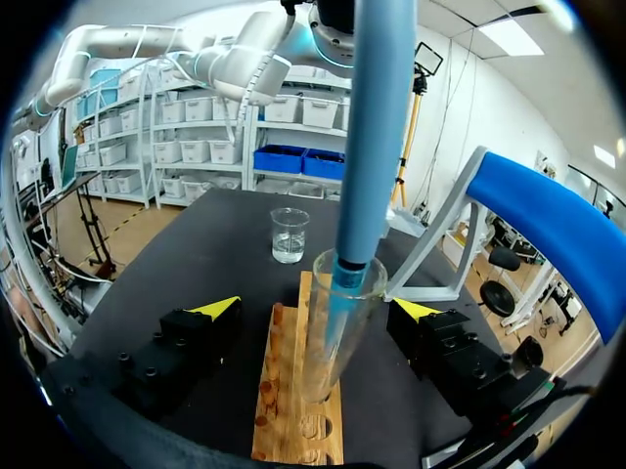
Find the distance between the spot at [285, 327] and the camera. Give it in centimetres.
22.8 centimetres
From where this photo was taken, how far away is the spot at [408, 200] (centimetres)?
240.5 centimetres
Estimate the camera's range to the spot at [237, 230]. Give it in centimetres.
43.6 centimetres
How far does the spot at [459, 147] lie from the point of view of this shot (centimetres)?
203.9 centimetres
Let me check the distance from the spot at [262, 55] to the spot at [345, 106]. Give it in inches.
56.9 inches
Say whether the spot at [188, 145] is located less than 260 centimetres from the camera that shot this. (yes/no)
yes
